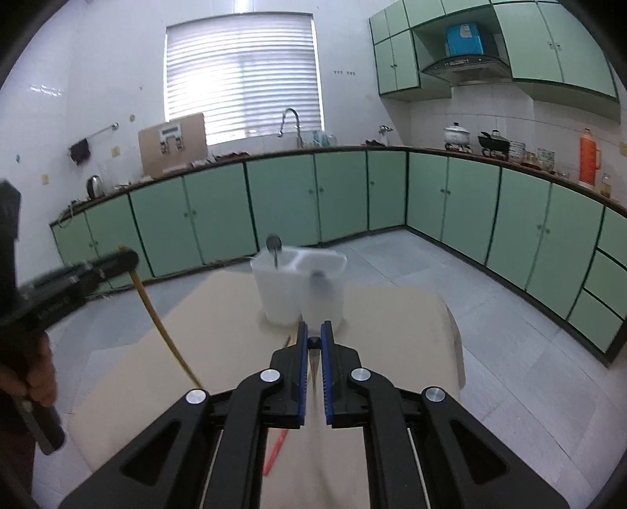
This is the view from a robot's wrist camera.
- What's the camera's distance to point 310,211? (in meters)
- 1.728 m, roughly.
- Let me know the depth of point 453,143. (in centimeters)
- It's about 148.4 cm away.
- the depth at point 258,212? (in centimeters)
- That's 162.7 cm.
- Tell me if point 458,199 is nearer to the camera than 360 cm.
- Yes
